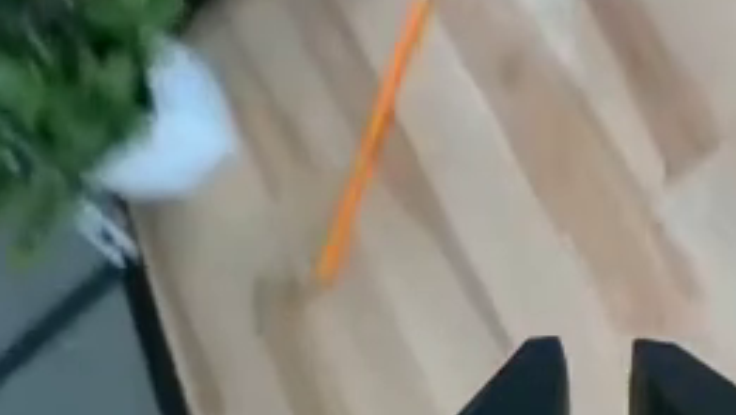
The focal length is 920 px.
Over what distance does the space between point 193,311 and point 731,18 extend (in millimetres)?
330

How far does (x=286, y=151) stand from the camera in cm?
52.4

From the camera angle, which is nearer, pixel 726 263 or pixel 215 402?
pixel 726 263

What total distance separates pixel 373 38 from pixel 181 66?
0.105 metres

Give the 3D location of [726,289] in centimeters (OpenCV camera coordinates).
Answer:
(14.5, 3.3, 35.3)

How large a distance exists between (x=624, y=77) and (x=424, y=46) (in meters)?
0.117

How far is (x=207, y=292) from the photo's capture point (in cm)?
53.5

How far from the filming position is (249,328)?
1.670ft

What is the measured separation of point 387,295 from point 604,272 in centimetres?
11.6

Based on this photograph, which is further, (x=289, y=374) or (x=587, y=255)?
(x=289, y=374)

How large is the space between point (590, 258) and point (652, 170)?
1.84 inches

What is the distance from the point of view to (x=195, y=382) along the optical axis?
523 mm

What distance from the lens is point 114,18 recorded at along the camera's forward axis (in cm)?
46.0

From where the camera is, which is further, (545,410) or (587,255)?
(587,255)

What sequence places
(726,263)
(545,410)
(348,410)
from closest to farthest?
(545,410), (726,263), (348,410)

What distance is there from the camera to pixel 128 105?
1.490ft

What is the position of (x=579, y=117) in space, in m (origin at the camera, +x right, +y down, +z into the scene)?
(0.098, -0.042, 0.415)

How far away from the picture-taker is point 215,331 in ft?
1.718

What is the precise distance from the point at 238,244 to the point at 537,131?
0.190 m

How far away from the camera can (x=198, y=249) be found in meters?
0.547

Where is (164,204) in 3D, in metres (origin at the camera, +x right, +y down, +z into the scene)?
(-0.118, -0.001, 0.575)

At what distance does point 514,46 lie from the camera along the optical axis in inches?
17.57

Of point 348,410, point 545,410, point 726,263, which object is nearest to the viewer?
point 545,410
